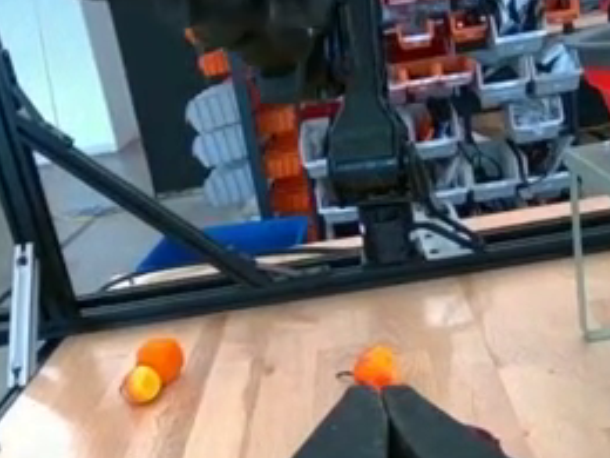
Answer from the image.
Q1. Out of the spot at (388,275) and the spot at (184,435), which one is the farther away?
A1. the spot at (388,275)

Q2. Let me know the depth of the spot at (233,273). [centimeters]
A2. 81.3 cm

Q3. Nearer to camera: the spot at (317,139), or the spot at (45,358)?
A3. the spot at (45,358)

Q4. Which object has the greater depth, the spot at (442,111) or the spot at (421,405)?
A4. the spot at (442,111)

